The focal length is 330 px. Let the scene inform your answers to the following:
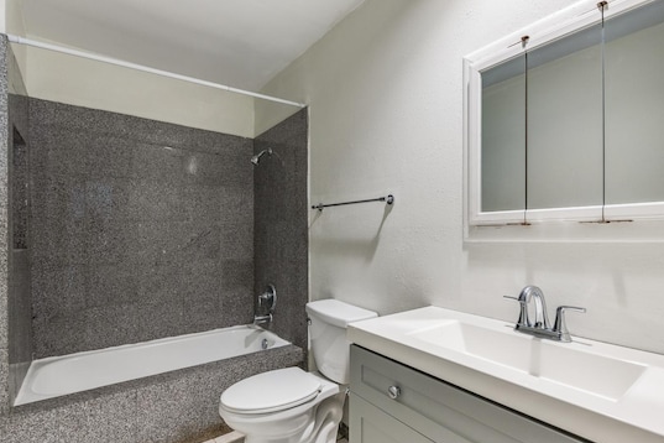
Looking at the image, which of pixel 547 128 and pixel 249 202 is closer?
pixel 547 128

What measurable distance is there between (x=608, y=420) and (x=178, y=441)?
6.51 feet

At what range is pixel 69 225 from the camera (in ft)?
7.30

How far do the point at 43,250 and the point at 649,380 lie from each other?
2.90 metres

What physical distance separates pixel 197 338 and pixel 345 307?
1404mm

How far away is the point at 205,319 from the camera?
2657 mm

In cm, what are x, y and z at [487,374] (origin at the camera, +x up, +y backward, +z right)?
(-34, -72, 34)

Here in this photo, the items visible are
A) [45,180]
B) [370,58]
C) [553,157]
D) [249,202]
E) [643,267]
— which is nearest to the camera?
[643,267]

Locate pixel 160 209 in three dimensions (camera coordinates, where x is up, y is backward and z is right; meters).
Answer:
(0.08, -2.54, -1.30)

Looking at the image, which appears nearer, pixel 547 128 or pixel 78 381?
pixel 547 128

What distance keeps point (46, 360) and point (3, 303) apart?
870mm

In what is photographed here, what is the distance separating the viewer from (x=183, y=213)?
8.61 ft

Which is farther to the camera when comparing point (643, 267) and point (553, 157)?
point (553, 157)

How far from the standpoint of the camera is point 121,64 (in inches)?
70.0

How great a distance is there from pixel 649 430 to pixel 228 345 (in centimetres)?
254

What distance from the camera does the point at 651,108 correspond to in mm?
874

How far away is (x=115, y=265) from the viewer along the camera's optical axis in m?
2.36

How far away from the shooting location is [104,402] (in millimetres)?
1585

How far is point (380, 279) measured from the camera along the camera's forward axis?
168 cm

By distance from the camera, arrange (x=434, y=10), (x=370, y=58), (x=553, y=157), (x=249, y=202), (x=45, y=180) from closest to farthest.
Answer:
1. (x=553, y=157)
2. (x=434, y=10)
3. (x=370, y=58)
4. (x=45, y=180)
5. (x=249, y=202)

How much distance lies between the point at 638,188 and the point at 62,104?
3007 millimetres

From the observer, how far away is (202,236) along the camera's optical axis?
269 centimetres

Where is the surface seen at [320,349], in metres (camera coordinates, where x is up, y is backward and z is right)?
(-0.70, -1.78, -0.06)
